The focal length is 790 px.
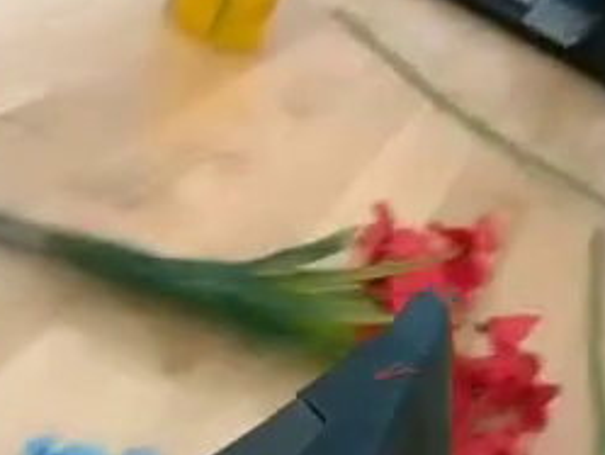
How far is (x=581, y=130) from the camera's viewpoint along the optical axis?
60.2 centimetres

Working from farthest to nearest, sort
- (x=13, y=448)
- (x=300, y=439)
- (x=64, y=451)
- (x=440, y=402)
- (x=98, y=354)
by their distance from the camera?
1. (x=98, y=354)
2. (x=13, y=448)
3. (x=64, y=451)
4. (x=440, y=402)
5. (x=300, y=439)

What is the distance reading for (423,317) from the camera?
0.096 m

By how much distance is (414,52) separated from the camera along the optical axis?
0.604m

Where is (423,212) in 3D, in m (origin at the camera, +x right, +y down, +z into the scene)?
(0.068, -0.008, 0.432)

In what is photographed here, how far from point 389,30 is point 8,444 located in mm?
449

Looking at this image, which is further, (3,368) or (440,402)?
(3,368)

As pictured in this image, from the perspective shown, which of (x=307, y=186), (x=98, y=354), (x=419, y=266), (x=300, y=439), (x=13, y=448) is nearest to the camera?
(x=300, y=439)

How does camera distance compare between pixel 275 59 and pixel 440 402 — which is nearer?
pixel 440 402

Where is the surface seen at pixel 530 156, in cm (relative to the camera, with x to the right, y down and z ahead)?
(15.9, -4.9, 53.2)

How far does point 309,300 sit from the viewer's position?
0.310 metres

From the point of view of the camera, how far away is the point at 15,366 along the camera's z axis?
284 mm

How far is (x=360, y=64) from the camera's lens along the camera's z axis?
21.84 inches

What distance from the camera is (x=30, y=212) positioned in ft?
1.121

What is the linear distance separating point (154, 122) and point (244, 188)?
5.8 centimetres

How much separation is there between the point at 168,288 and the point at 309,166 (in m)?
0.141

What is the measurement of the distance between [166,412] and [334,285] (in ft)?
0.248

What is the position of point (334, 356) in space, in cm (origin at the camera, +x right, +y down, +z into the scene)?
(1.4, 5.0, 31.3)

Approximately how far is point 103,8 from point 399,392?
1.501 feet

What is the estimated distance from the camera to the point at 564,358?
0.372 meters

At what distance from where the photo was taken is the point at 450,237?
340 mm

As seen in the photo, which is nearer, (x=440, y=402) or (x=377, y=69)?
(x=440, y=402)

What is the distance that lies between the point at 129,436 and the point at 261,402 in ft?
0.155
